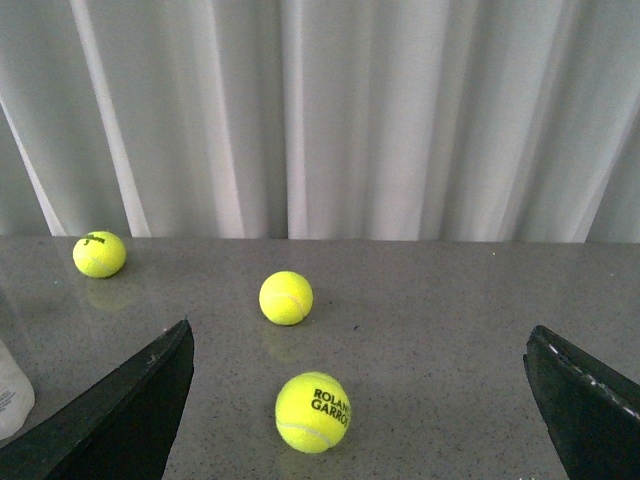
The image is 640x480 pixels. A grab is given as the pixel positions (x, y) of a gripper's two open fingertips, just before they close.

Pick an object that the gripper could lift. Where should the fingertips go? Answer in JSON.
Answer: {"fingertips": [[264, 414], [361, 414]]}

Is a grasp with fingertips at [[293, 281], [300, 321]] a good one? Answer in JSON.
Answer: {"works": true}

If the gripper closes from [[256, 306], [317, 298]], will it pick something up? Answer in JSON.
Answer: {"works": true}

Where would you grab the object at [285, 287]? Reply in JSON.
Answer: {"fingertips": [[253, 303], [318, 295]]}

